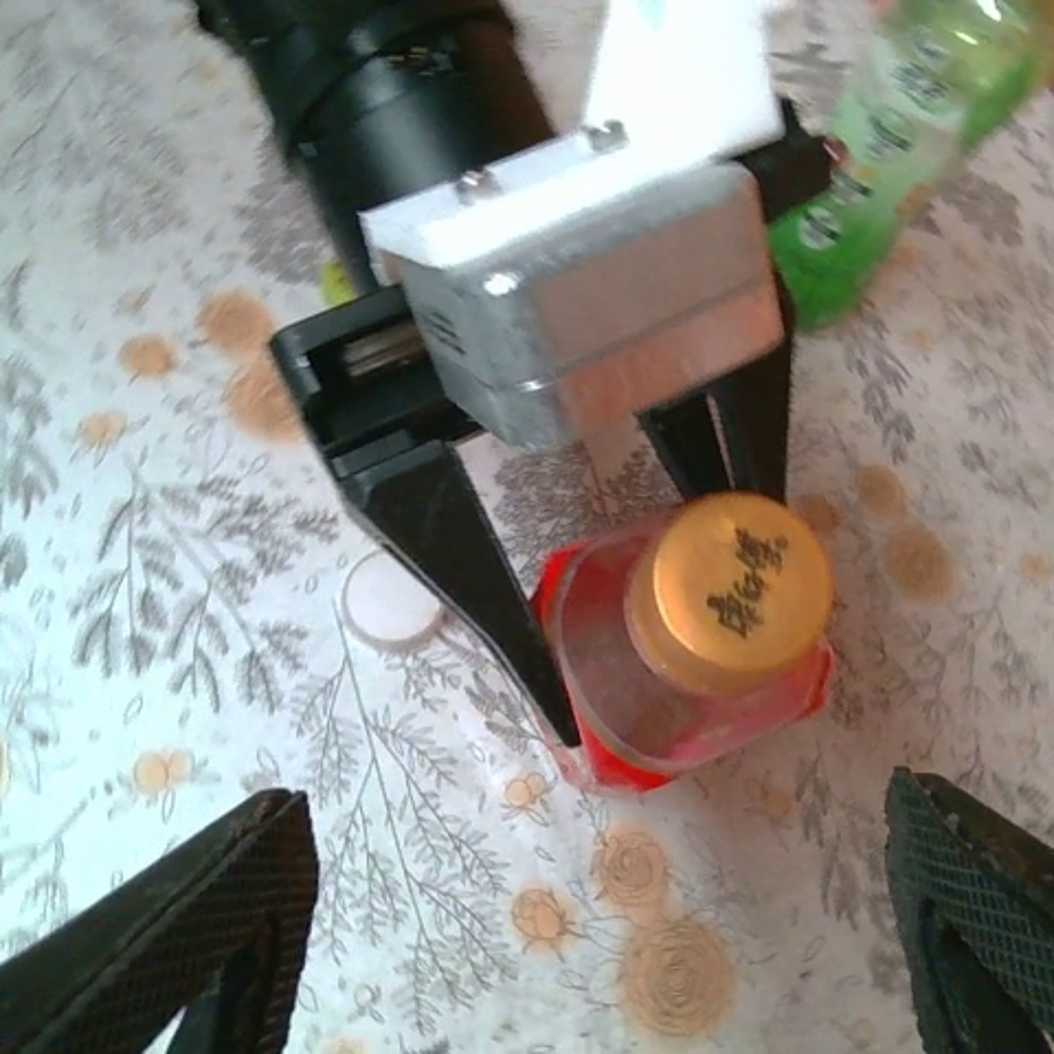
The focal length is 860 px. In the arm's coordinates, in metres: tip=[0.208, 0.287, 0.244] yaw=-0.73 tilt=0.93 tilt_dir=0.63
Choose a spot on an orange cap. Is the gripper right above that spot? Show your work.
Orange cap: at (730, 567)
Spot straight below the gripper: (416, 891)
Gap right in the image ≈ 0.024 m
Gap up in the image ≈ 0.039 m
Image right, in the arm's axes = (cos(yaw), sin(yaw)) = (cos(-0.73), sin(-0.73)) = (0.745, -0.667)
Image up, in the arm's axes = (-sin(yaw), cos(yaw)) = (0.667, 0.745)
Move = gap right × image right + gap up × image up = 0.024 × (0.745, -0.667) + 0.039 × (0.667, 0.745) = (0.044, 0.013) m
New position = tip + move = (0.208, 0.287) + (0.044, 0.013) = (0.252, 0.300) m
Distance to move = √(0.044² + 0.013²) = 0.046 m
Lined up (within 0.02 m)? 0.046 ≥ 0.02, so no
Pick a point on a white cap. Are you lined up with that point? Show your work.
White cap: at (398, 600)
Spot straight below the gripper: (416, 891)
Gap right in the image ≈ -0.015 m
Gap up in the image ≈ 0.107 m
Image right, in the arm's axes = (cos(yaw), sin(yaw)) = (cos(-0.73), sin(-0.73)) = (0.745, -0.667)
Image up, in the arm's axes = (-sin(yaw), cos(yaw)) = (0.667, 0.745)
Move = gap right × image right + gap up × image up = -0.015 × (0.745, -0.667) + 0.107 × (0.667, 0.745) = (0.060, 0.090) m
New position = tip + move = (0.208, 0.287) + (0.060, 0.090) = (0.268, 0.377) m
Distance to move = √(0.060² + 0.090²) = 0.108 m
Lined up (within 0.02 m)? 0.108 ≥ 0.02, so no
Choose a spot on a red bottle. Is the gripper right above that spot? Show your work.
Red bottle: at (615, 659)
Spot straight below the gripper: (416, 891)
Gap right in the image ≈ 0.021 m
Gap up in the image ≈ 0.038 m
Image right, in the arm's axes = (cos(yaw), sin(yaw)) = (cos(-0.73), sin(-0.73)) = (0.745, -0.667)
Image up, in the arm's axes = (-sin(yaw), cos(yaw)) = (0.667, 0.745)
Move = gap right × image right + gap up × image up = 0.021 × (0.745, -0.667) + 0.038 × (0.667, 0.745) = (0.041, 0.014) m
New position = tip + move = (0.208, 0.287) + (0.041, 0.014) = (0.249, 0.301) m
Distance to move = √(0.041² + 0.014²) = 0.043 m
Lined up (within 0.02 m)? 0.043 ≥ 0.02, so no
